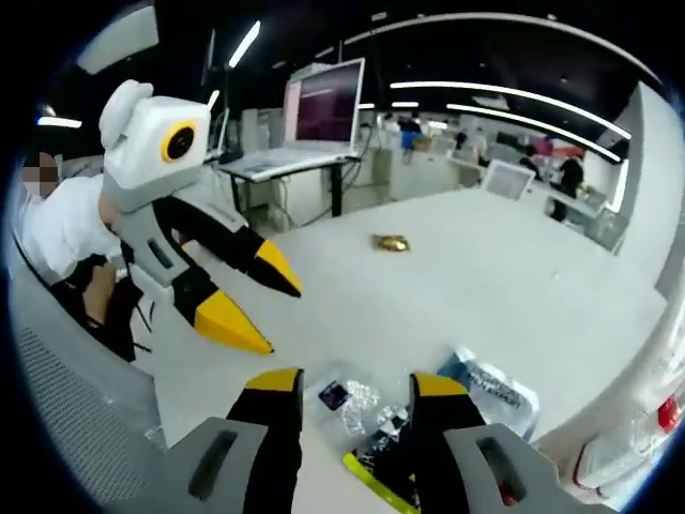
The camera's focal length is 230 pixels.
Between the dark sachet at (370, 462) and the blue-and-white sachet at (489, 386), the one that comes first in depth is the dark sachet.
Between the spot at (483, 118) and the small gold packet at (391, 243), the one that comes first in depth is the small gold packet at (391, 243).
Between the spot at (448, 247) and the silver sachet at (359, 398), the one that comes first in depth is the silver sachet at (359, 398).
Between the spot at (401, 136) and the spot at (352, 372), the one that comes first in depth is the spot at (352, 372).
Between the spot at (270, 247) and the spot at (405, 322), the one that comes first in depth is the spot at (270, 247).
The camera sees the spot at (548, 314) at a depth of 23.8 cm.
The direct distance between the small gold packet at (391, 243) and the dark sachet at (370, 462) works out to 32.4 cm.
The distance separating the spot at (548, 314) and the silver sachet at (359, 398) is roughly 29.0 cm.
